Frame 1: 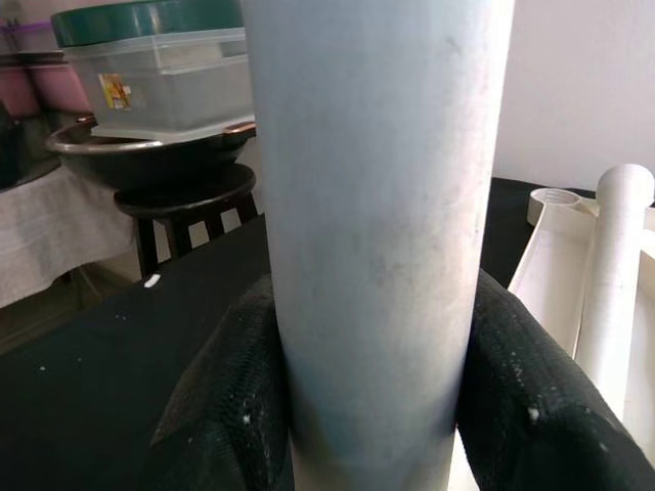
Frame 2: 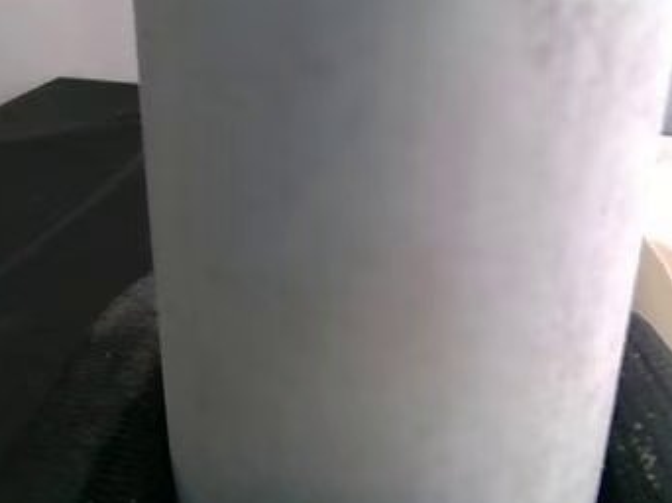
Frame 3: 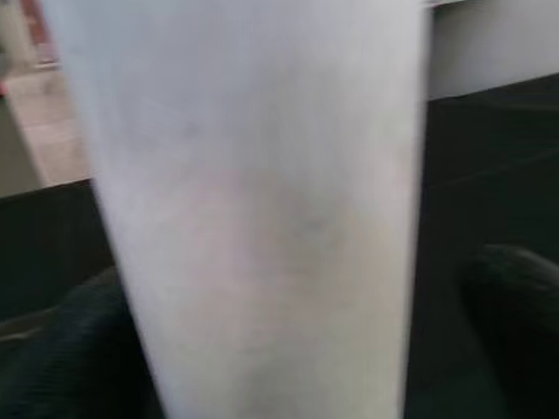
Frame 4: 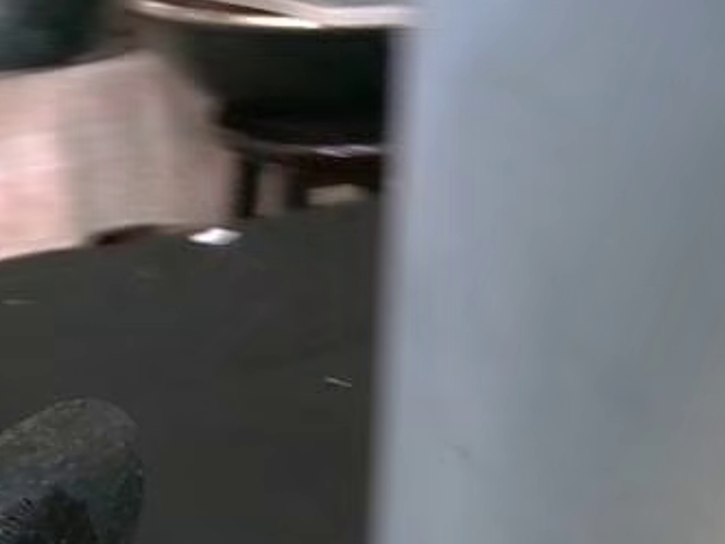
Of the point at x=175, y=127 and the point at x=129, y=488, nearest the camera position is the point at x=129, y=488.
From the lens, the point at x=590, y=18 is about 4.8 centimetres away.
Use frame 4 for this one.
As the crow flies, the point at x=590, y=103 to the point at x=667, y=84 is 0.4 centimetres.
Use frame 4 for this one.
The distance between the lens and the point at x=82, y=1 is 80.4 centimetres.
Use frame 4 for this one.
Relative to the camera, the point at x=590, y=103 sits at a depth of 4.9 centimetres.
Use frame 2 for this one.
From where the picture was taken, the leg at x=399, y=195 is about 5.1 centimetres away.
